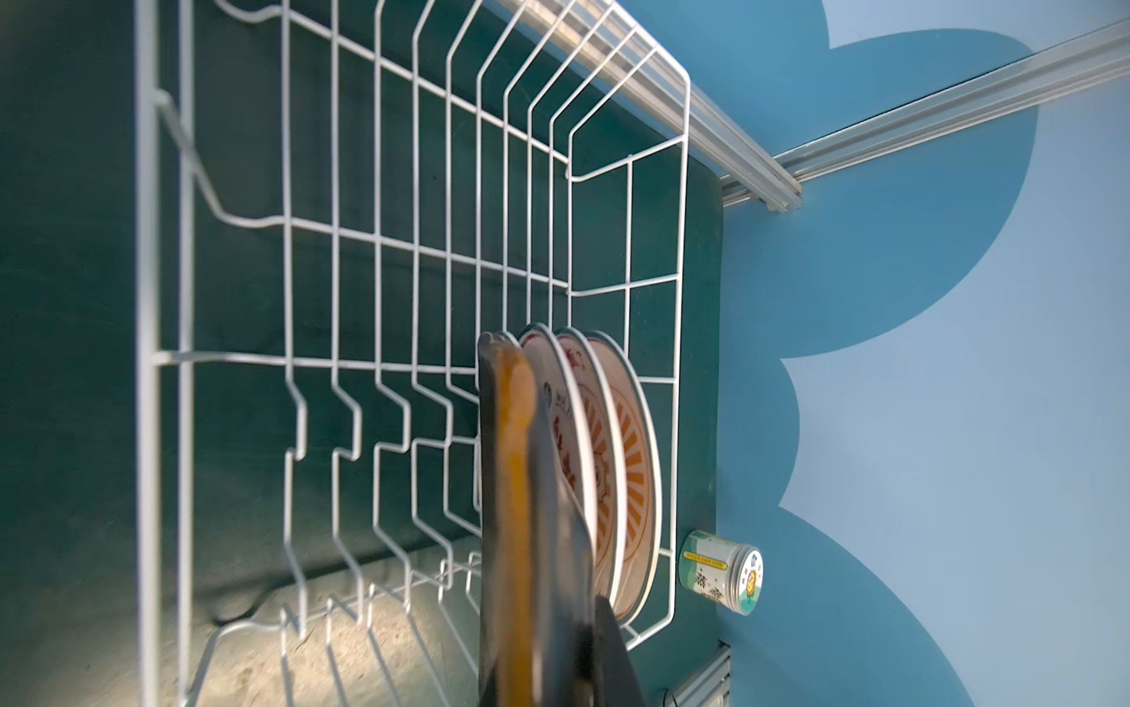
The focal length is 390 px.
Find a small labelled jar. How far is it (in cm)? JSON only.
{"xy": [724, 572], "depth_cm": 52.4}
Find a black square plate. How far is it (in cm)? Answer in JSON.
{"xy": [508, 489], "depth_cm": 7.6}
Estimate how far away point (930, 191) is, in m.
0.482
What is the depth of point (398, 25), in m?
0.272
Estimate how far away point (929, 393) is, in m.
0.491
